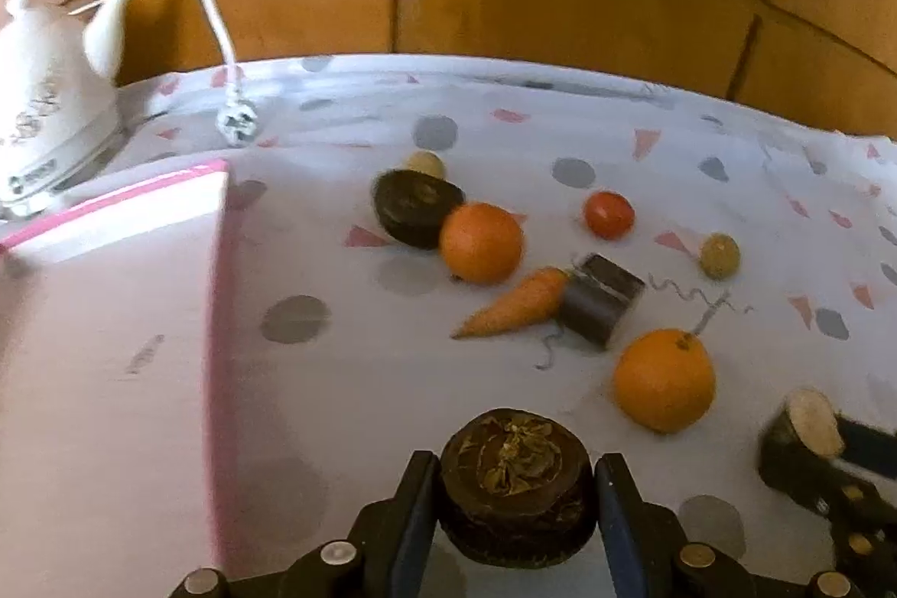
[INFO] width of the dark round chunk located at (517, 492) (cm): 4
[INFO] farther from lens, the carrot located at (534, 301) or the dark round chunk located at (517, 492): carrot
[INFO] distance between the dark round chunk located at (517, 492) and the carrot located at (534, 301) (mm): 113
